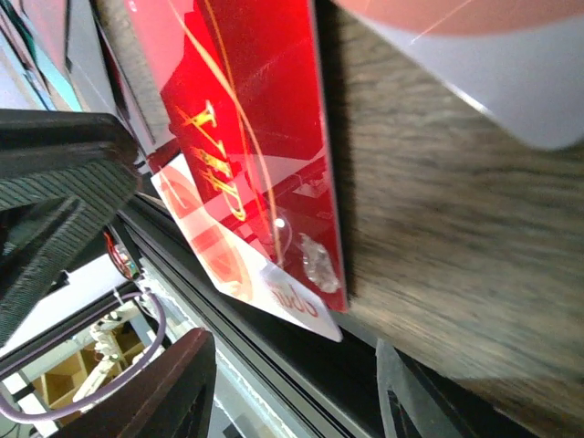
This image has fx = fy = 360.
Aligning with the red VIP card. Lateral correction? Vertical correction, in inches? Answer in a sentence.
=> The planar move that aligns the end effector with the red VIP card is 0.4 in to the left and 2.8 in up.
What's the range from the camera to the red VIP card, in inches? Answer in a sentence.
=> The picture puts the red VIP card at a depth of 2.1 in.
